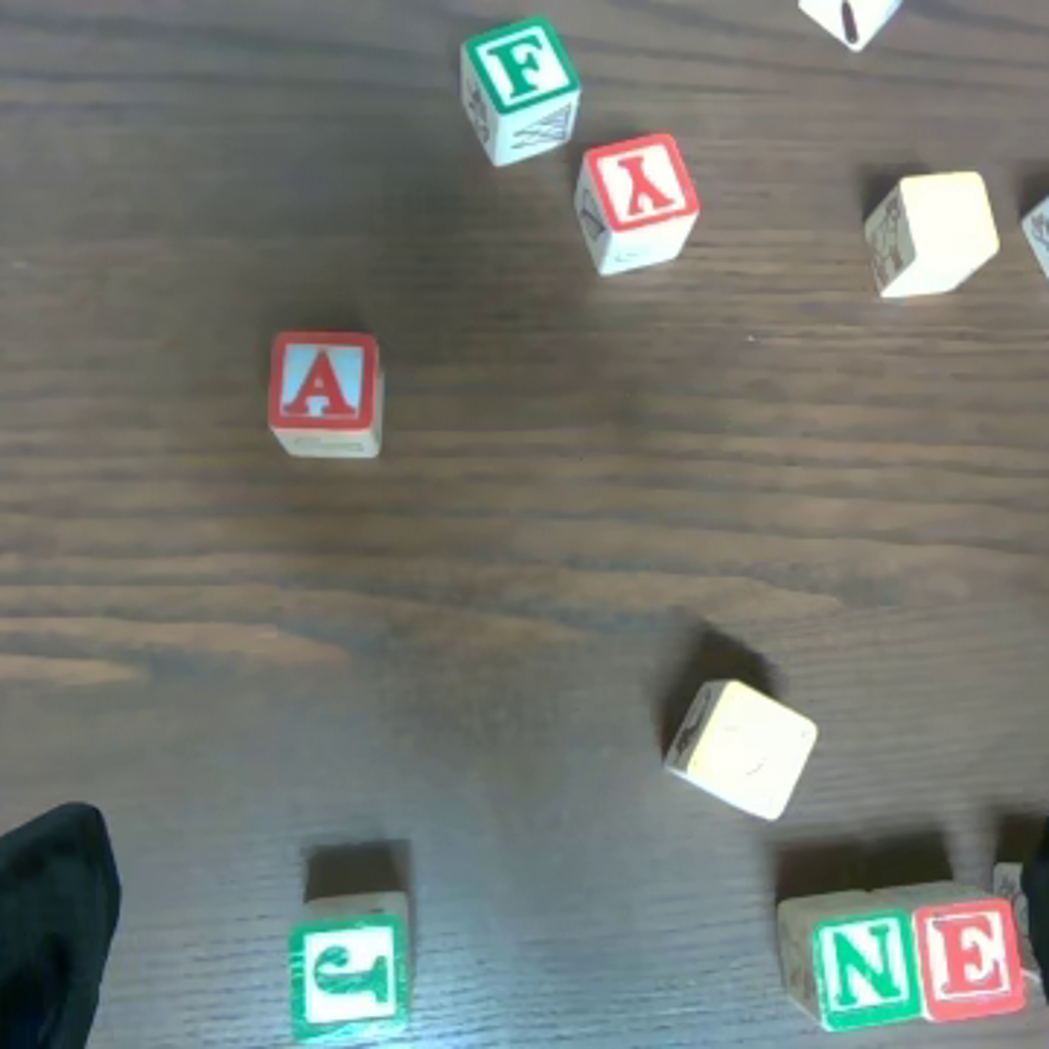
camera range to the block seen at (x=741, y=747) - 27.0cm
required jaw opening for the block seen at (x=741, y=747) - 3.6cm
